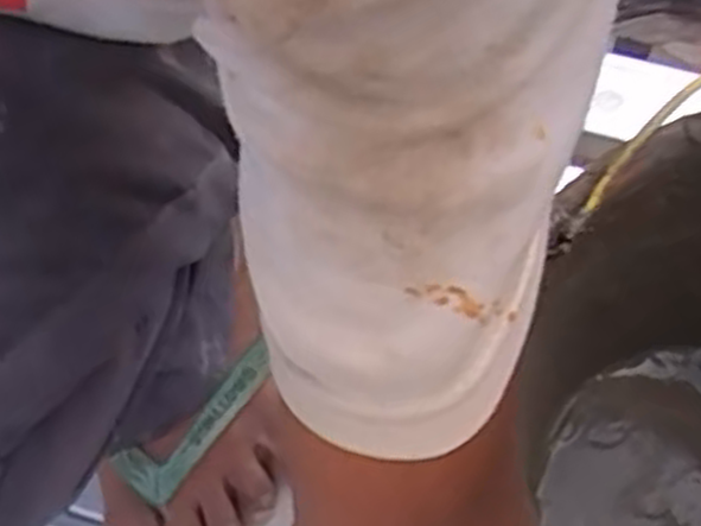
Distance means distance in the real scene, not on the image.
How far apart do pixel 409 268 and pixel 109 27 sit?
0.476ft

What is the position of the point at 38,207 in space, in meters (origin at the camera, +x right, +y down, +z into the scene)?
(-0.082, -0.015, 0.257)

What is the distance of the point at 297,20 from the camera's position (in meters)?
0.15

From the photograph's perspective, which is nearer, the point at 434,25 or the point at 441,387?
the point at 434,25

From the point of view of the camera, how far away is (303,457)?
238 millimetres

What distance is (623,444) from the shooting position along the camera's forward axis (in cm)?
52.2

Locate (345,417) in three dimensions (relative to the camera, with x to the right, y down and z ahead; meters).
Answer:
(-0.001, 0.035, 0.217)

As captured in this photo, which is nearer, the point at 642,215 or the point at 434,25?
the point at 434,25

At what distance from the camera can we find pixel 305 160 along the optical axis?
185mm

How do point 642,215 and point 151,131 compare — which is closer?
point 151,131

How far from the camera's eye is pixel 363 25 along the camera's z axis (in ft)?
0.56

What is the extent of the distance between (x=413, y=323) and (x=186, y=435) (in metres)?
0.33

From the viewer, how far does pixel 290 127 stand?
7.36 inches

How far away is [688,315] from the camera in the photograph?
0.49 m

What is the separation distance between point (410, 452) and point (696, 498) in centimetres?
34.4

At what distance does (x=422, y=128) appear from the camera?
6.95 inches

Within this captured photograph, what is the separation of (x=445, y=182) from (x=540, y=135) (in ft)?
0.08

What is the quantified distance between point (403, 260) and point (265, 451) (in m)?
0.35

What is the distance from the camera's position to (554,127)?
0.19 metres

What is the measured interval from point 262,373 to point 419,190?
350 millimetres

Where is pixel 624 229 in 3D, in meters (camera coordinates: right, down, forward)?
(0.130, -0.016, 0.433)

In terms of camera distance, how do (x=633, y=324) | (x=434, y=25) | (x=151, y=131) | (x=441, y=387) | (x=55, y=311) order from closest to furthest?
(x=434, y=25), (x=441, y=387), (x=55, y=311), (x=151, y=131), (x=633, y=324)

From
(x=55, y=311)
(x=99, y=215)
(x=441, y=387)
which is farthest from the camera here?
(x=99, y=215)
